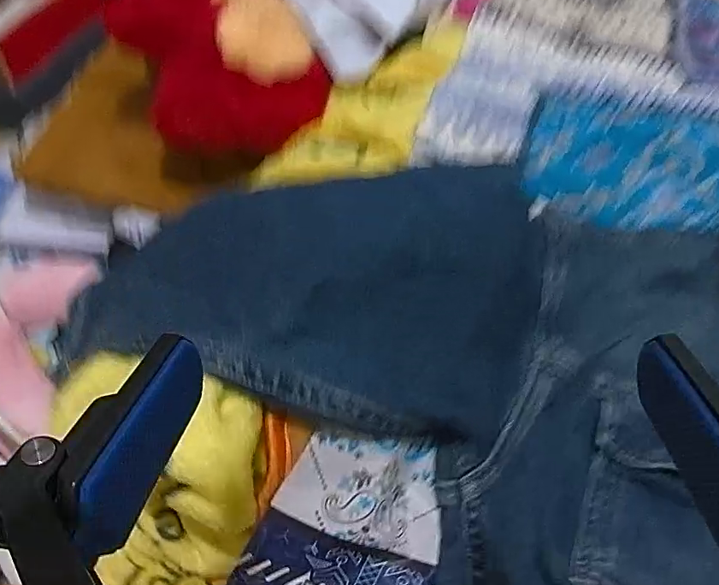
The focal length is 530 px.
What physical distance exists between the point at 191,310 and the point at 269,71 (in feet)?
0.847

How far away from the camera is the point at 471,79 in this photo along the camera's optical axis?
1.317 ft

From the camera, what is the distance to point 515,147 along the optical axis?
0.375m

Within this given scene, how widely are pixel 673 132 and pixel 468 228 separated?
0.756 ft

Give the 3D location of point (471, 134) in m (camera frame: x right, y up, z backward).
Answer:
(0.084, 0.117, -0.375)

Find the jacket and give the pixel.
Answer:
(632,410)

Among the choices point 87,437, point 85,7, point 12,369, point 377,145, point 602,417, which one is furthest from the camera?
point 85,7

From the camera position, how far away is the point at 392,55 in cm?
48.0

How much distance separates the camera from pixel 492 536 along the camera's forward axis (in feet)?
0.778

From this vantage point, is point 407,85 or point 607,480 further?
point 407,85

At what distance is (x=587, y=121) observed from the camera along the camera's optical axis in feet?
1.238

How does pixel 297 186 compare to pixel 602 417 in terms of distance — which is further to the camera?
pixel 297 186

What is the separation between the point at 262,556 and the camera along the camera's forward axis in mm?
237

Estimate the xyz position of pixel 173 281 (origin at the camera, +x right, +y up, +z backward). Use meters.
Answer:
(-0.112, 0.003, -0.303)

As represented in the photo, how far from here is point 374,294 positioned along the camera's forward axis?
27.2 centimetres

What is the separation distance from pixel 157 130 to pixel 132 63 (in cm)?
23.5

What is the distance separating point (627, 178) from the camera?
365 millimetres

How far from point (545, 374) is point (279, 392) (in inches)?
5.94
